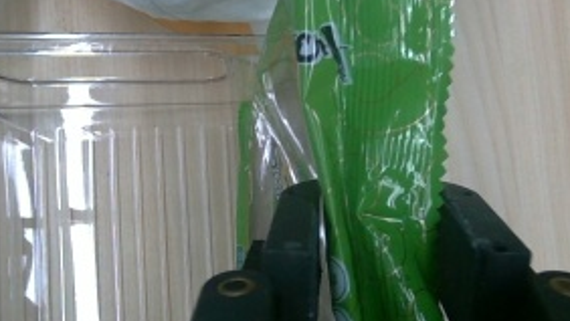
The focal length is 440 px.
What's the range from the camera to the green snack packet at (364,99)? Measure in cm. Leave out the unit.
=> 8.5
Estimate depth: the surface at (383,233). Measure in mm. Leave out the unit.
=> 80
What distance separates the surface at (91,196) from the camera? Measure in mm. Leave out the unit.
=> 214
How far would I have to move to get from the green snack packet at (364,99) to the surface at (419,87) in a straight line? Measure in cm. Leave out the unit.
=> 1.1
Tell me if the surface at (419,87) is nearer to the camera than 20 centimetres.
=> yes
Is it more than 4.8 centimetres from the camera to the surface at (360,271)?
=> yes
